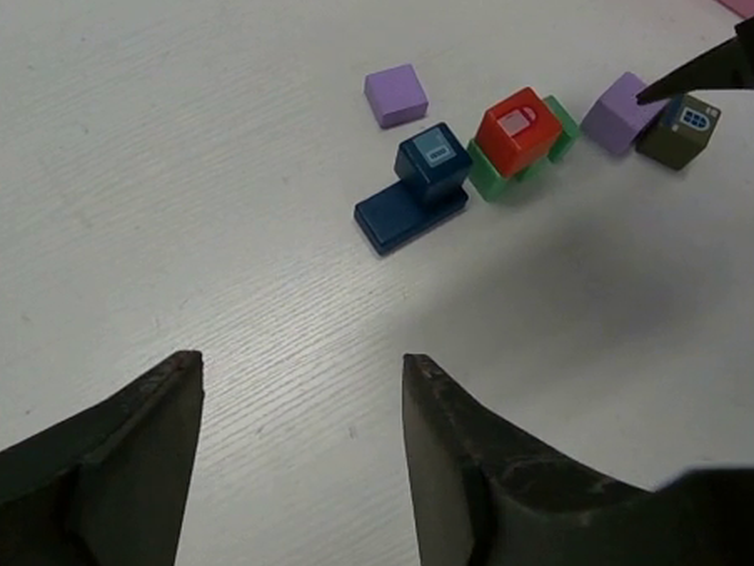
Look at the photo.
Query: Measuring horizontal pixel position from the image's left edge, is the green block at column 571, row 129 farther from that edge than the purple block at column 396, row 96?
Result: yes
Query: Which way should I push the purple block at column 396, row 96 to get it closer to the red-orange block at column 519, row 132: right or left, from the camera's view?
Result: right
Query: To grab the cube at column 432, row 162 from the side while staying clear of the green block at column 571, row 129, approach from its right or left side, camera's view?
Result: left
